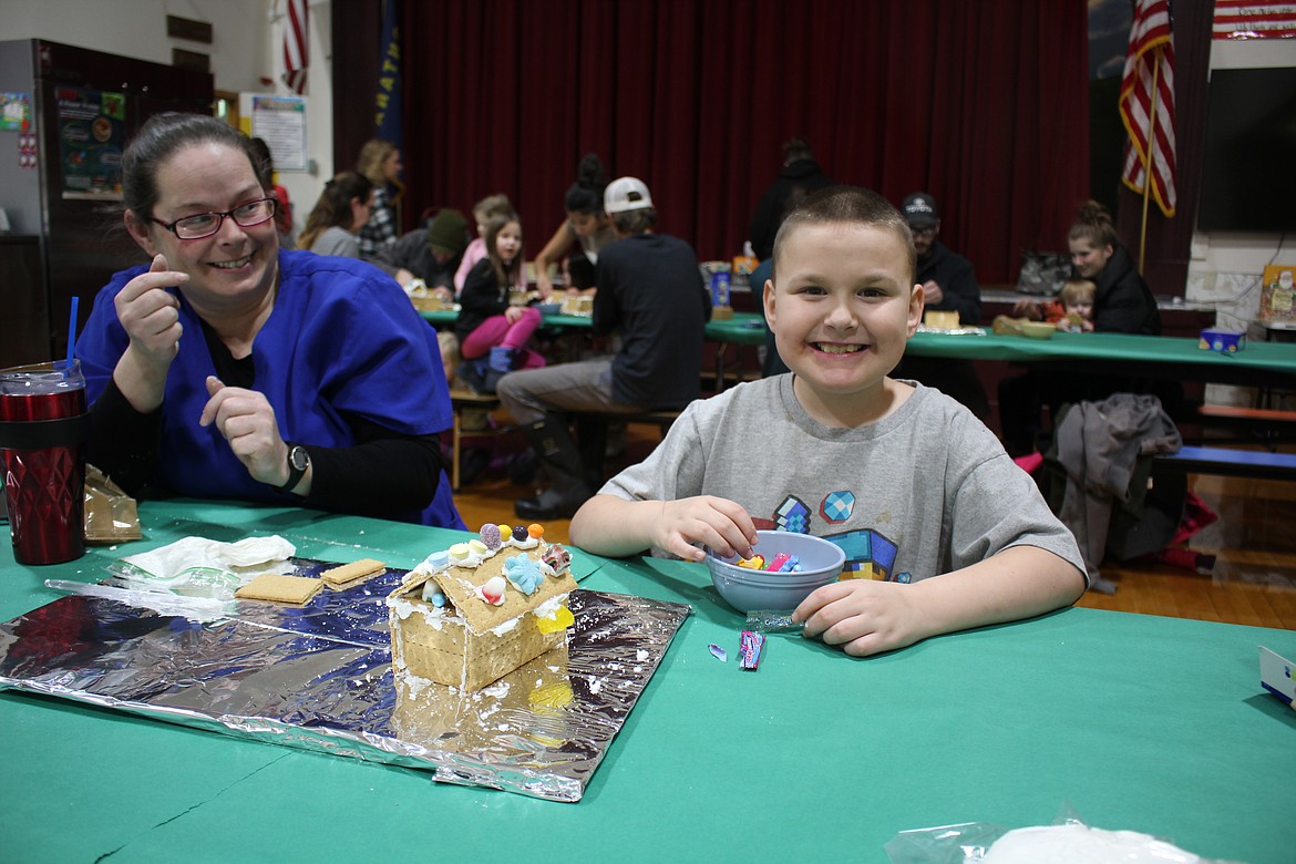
[request] In the real world, how wide is the smiling boy at (847,455)?
[reply] 0.41 meters
[request] The blue plastic bowl at (777,583) and the smiling boy at (847,455): which of them is farther from the lens?
[reply] the smiling boy
[request] Who's closer to the camera, the gingerbread house at (481,608) or the boy's gray t-shirt at (856,480)?
[reply] the gingerbread house
